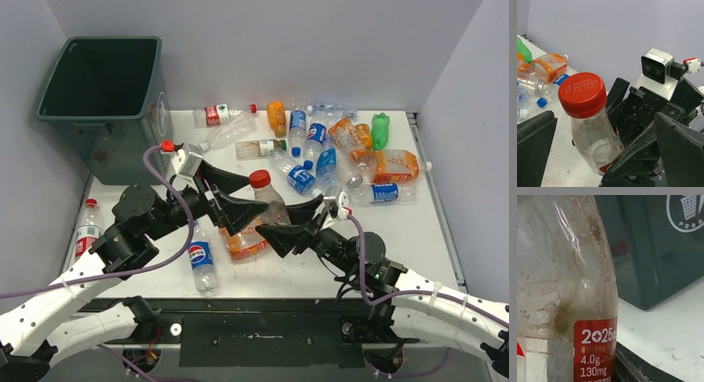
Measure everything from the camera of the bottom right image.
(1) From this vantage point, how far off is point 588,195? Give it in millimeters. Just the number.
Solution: 115
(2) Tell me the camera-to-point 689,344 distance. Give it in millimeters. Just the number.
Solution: 565
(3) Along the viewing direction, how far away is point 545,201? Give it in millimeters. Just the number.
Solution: 107
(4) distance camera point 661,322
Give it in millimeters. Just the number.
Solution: 624
